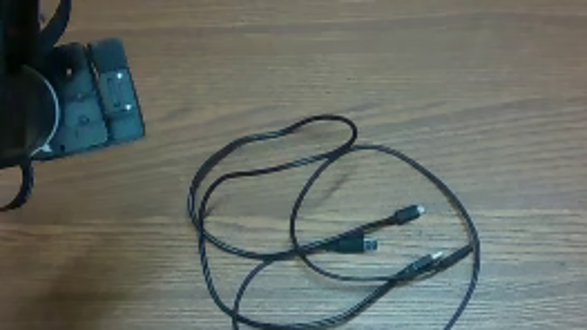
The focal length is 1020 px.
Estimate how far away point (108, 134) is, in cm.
64.6
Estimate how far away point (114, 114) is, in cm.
66.5
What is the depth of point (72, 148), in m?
0.647
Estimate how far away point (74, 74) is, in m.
0.642
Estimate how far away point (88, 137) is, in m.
0.646
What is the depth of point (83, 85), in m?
0.643
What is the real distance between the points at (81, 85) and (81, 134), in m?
0.031
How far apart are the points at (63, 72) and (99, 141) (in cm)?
4.8
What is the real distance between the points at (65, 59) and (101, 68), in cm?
3.2
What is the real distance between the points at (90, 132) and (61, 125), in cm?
1.8
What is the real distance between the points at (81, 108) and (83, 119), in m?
0.007
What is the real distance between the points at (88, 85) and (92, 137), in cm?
3.2
